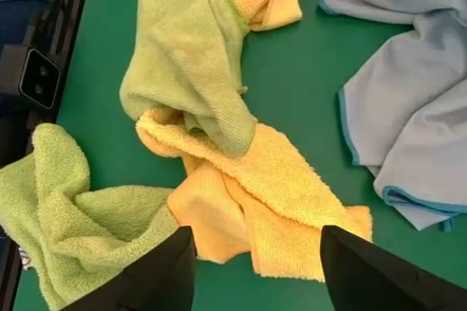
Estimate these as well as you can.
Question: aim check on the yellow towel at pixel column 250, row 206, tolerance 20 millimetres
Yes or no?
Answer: no

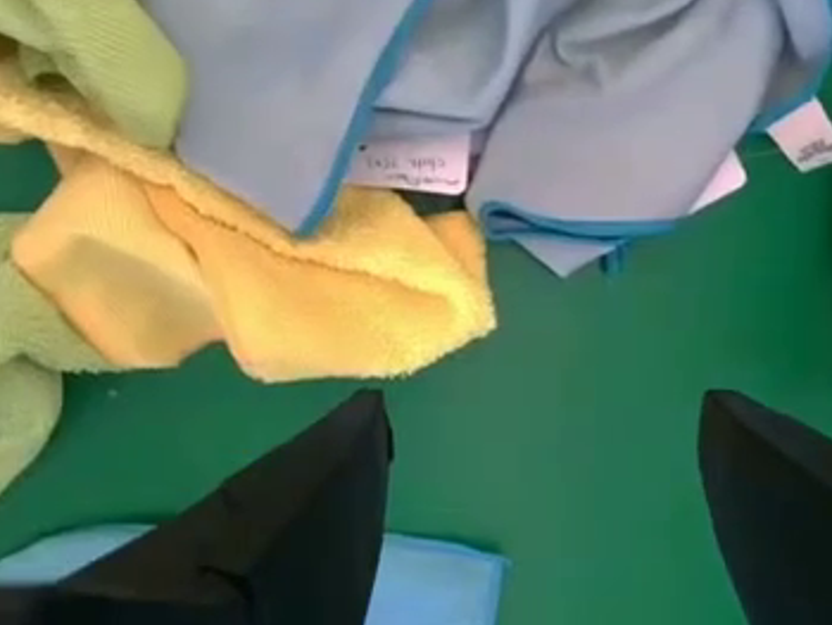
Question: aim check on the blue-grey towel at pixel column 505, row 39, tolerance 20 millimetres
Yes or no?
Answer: no

